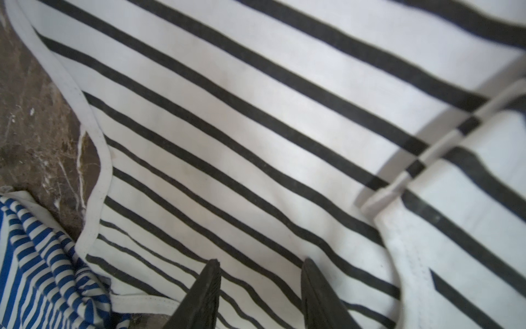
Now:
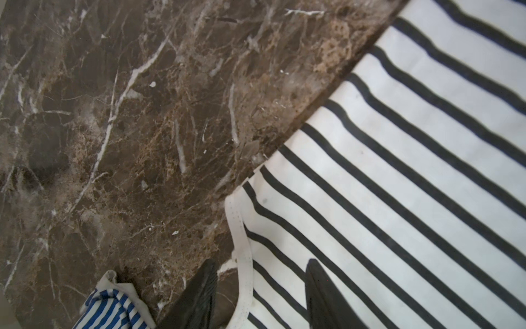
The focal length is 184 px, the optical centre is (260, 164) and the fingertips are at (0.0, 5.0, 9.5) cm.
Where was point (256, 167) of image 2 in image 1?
out of view
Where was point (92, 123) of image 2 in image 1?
out of view
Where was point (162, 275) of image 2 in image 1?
[44, 170]
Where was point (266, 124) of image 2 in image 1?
out of view
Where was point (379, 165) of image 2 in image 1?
out of view
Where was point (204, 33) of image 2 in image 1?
out of view
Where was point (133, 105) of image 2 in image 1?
out of view
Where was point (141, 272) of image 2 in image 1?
[29, 176]
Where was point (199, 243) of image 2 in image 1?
[53, 112]
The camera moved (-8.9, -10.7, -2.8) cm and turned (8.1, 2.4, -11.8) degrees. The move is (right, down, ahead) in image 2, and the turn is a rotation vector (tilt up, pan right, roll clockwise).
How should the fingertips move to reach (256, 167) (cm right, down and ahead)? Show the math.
In image 1: out of view, so can't triangulate
Depth ≈ 13.5 cm
Right of the camera = (x - centre x) · depth / focal length = (256 - 260) · 13.5 / 184 = -0.3 cm
Down from the camera = (y - centre y) · depth / focal length = (167 - 164) · 13.5 / 184 = 0.2 cm
Offset = (right, down, depth) - fingertips = (-0.3, 0.2, 13.5) - (0.0, 5.0, 9.5) = (-0.3, -4.8, 4.0) cm
Is that point where the fingertips would close? no
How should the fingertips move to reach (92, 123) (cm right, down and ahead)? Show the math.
In image 1: out of view, so can't triangulate
Depth ≈ 18.1 cm
Right of the camera ≈ -16.6 cm
Down from the camera ≈ -3.8 cm
Offset = (right, down, depth) - fingertips = (-16.6, -3.8, 18.1) - (0.0, 5.0, 9.5) = (-16.6, -8.8, 8.6) cm
Is that point where the fingertips would close? no
